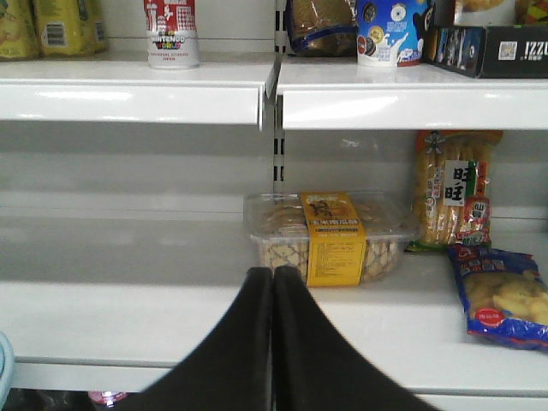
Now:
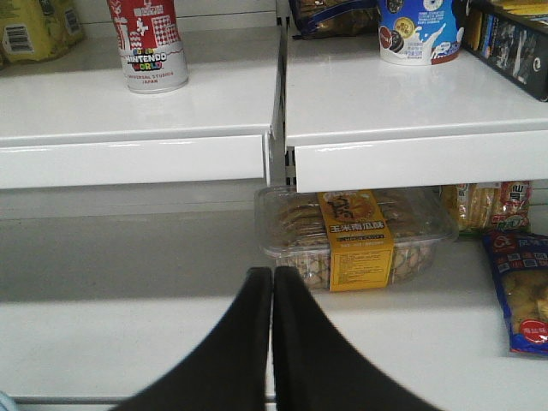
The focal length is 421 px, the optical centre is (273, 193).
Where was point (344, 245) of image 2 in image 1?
[322, 234]
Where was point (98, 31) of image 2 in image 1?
[120, 44]
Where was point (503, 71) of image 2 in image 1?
[452, 67]
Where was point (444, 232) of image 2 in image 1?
[412, 231]
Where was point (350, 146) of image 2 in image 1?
[326, 92]
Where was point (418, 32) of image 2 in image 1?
[386, 39]
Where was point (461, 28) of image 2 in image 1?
[421, 39]
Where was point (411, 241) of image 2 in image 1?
[381, 235]
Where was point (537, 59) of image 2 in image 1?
[472, 47]
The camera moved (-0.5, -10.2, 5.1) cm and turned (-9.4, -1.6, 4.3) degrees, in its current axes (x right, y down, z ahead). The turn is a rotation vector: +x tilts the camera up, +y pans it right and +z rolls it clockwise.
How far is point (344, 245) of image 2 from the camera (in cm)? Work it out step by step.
Match in image 1: (322, 234)
Lens distortion: small
Without the rotation = (322, 234) rotated by (9.4, 1.6, -4.3) degrees = (334, 161)
Shift in y = 161 - 245 = -84 px
Pixels from centre = 161 - 193 = -32 px
Depth = (focal length * move down - pixels from centre * move ahead) / shift = (421 * (-10.2) - (-32) * 5.1) / (-84) = (-4294.2 - (-163.2)) / (-84) = -4131 / (-84) = 49.2 cm
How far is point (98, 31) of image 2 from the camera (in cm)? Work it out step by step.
Match in image 1: (120, 44)
Lens distortion: small
Without the rotation = (120, 44) rotated by (9.4, 1.6, -4.3) degrees = (108, -24)
Shift in y = -24 - 31 = -55 px
Pixels from centre = -24 - 193 = -217 px
Depth = (focal length * move down - pixels from centre * move ahead) / shift = (421 * (-10.2) - (-217) * 5.1) / (-55) = (-4294.2 - (-1106.7)) / (-55) = -3187.5 / (-55) = 58.0 cm
